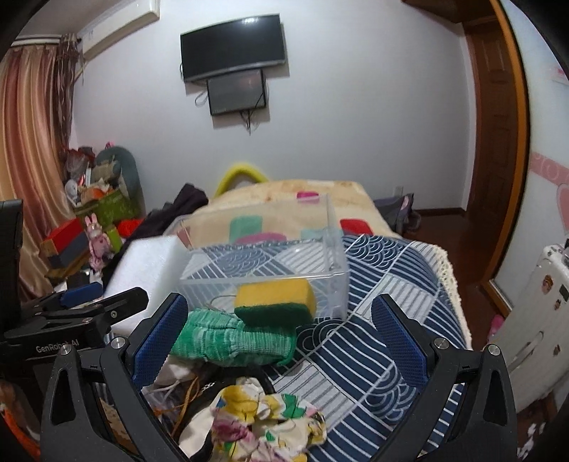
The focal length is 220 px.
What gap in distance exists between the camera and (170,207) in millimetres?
950

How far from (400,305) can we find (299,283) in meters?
0.127

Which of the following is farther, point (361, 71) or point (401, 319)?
point (361, 71)

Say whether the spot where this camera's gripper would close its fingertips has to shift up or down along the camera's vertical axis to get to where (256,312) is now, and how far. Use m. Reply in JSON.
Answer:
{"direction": "down", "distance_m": 0.027}

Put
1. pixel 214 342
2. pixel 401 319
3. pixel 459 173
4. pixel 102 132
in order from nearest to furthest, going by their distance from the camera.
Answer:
pixel 401 319, pixel 214 342, pixel 102 132, pixel 459 173

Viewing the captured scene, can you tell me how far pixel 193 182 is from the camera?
5.353 feet

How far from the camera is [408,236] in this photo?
4.912ft

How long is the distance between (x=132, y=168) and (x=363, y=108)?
6.116 feet

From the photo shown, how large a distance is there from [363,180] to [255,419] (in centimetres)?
175.4

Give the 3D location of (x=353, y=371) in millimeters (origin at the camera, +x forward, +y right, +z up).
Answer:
(173, 72, -130)

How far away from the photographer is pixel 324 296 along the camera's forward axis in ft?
0.660

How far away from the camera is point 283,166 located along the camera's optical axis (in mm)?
1580

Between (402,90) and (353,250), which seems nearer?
(353,250)

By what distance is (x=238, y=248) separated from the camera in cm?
36.7

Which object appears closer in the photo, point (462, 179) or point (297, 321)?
point (297, 321)

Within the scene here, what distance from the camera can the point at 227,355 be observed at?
0.158 m

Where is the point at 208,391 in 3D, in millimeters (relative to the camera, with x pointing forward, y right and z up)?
(153, -62, -138)

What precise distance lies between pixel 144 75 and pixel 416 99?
7.161 feet

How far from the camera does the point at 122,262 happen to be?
208mm

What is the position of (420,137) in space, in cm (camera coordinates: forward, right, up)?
(140.0, 117.5, 81.8)

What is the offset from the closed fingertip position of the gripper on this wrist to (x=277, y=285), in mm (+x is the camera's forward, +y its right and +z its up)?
(56, -2, -5)

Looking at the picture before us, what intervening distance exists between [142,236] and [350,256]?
844mm

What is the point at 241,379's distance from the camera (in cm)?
16.6

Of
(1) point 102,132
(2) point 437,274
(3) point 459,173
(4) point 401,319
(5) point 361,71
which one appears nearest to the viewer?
(4) point 401,319

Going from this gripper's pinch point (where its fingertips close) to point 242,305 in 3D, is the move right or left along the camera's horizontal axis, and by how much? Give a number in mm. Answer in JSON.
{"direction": "left", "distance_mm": 32}

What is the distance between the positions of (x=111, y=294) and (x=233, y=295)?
13.6 cm

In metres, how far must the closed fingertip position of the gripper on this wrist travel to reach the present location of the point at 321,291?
0.079
